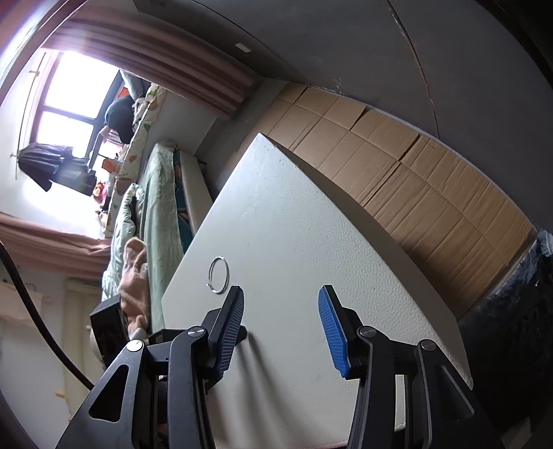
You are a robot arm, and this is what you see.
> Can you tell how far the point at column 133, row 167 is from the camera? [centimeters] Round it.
136 centimeters
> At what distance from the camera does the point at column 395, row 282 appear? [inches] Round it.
5 inches
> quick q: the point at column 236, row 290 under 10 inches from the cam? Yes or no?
Yes
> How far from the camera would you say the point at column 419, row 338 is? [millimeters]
102 millimeters
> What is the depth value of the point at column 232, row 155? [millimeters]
1284 millimeters
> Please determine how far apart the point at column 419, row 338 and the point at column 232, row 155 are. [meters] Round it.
1.38 meters
